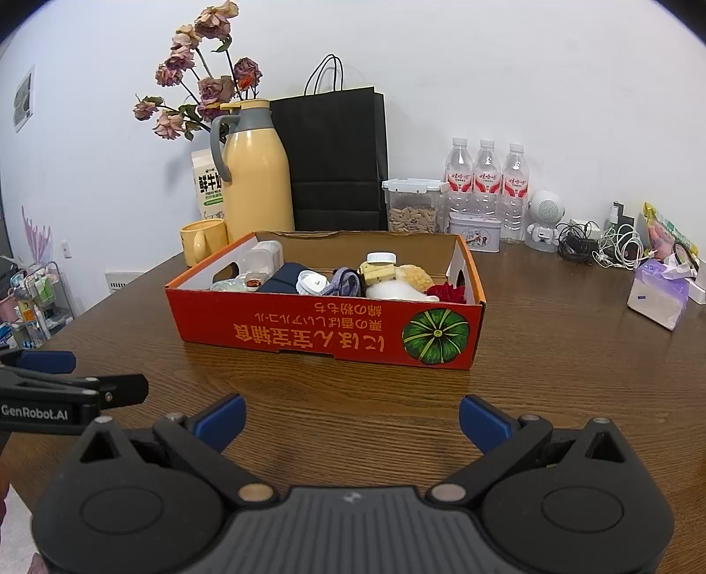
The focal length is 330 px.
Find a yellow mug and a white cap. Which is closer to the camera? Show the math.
Yellow mug: at (202, 238), depth: about 54.1 cm
White cap: at (381, 256), depth: about 33.0 cm
Depths: 33.0 < 54.1
Answer: white cap
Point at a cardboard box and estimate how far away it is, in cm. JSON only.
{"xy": [437, 335], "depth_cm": 27.9}
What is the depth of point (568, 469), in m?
0.055
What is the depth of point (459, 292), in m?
0.335
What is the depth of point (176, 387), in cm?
28.3
